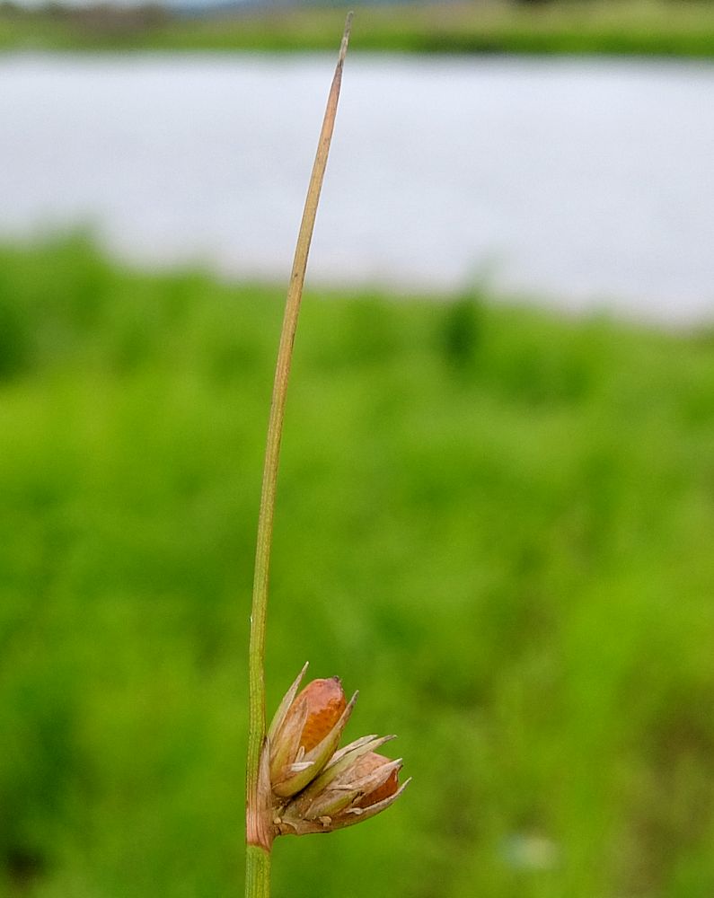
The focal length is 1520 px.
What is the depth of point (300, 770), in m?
0.06
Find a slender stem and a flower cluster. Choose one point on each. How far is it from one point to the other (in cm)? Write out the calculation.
Slender stem: at (265, 515), depth ≈ 5.1 cm
Flower cluster: at (324, 767), depth ≈ 6.3 cm
Difference across the image ≈ 1.1 cm
Depth difference = 6.3 − 5.1 = 1.2 cm
Straight-line distance = √(difference across the image² + depth difference²) = √(1.1² + 1.2²) = 1.6 cm
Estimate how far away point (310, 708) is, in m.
0.06
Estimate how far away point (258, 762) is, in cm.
5.6
